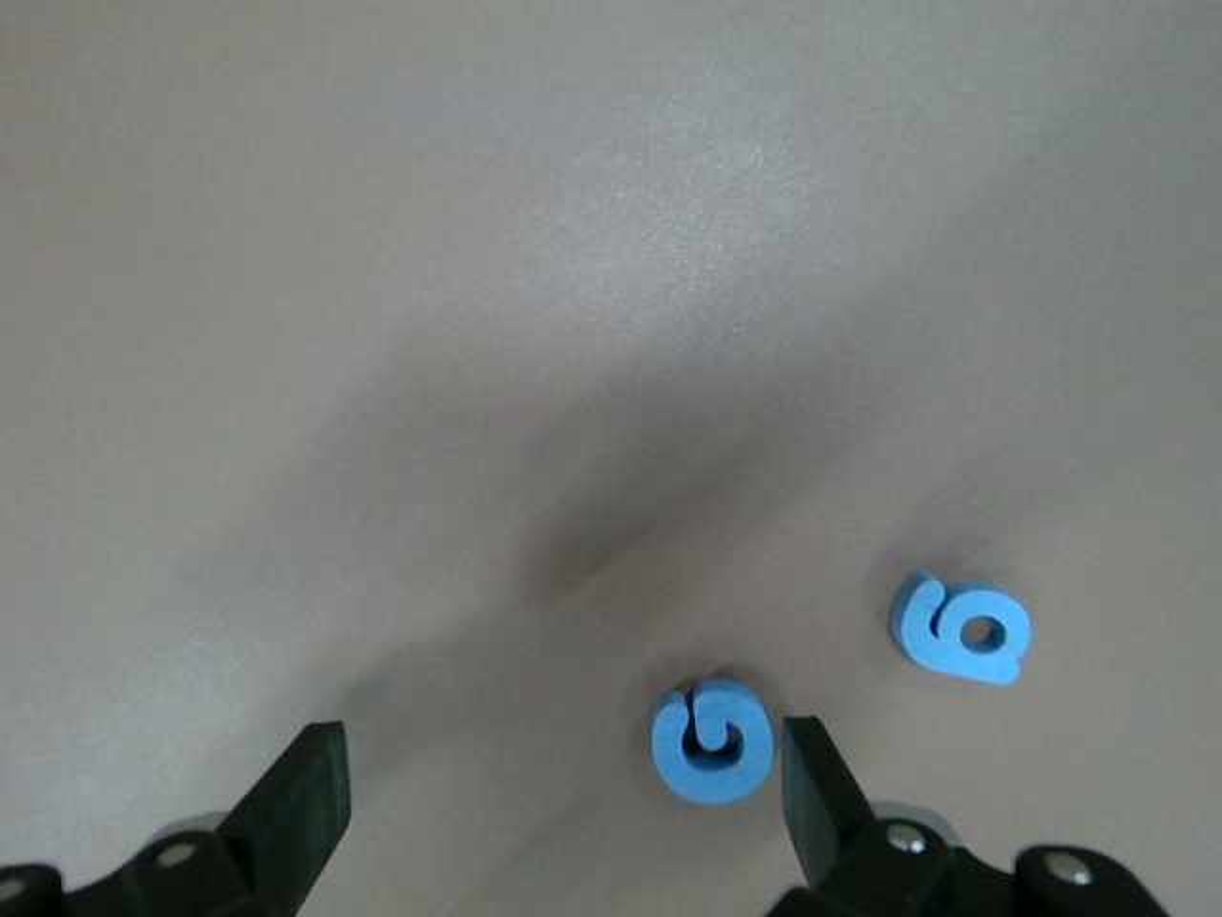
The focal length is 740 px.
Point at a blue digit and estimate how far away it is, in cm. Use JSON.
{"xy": [718, 768], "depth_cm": 19.2}
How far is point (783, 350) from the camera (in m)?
0.183
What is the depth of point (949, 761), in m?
0.197
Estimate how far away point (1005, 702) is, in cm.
19.5
